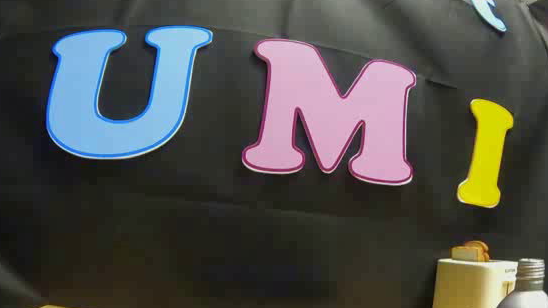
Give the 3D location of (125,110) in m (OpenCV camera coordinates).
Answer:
(-0.275, -0.108, 0.562)

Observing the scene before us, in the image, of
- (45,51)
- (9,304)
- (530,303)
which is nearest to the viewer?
(530,303)

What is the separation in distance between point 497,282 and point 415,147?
355 mm

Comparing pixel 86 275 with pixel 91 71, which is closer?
pixel 86 275

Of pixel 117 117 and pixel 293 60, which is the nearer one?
pixel 117 117

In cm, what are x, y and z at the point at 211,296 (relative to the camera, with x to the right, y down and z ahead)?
(-12.0, 29.9, 53.6)

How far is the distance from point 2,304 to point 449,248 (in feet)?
3.307

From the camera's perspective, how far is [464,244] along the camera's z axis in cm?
60.2

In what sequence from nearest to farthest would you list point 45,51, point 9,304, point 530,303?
point 530,303
point 9,304
point 45,51

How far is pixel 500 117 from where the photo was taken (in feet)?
2.252

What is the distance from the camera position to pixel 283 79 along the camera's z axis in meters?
0.626

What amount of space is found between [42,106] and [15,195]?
0.210 m

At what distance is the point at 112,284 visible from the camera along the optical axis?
51.6 centimetres

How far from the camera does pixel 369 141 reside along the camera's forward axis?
2.040 ft

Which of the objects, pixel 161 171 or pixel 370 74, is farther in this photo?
pixel 370 74

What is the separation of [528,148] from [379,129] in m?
0.468

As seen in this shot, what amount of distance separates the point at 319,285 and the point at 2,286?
69.2cm

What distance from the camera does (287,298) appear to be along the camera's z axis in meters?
0.551

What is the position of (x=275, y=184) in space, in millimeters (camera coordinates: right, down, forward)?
(3, 63, 587)

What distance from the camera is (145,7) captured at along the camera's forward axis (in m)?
0.623

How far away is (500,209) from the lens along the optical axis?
2.042 ft

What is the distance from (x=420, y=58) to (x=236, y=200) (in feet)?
1.885

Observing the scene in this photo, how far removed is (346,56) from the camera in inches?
26.15
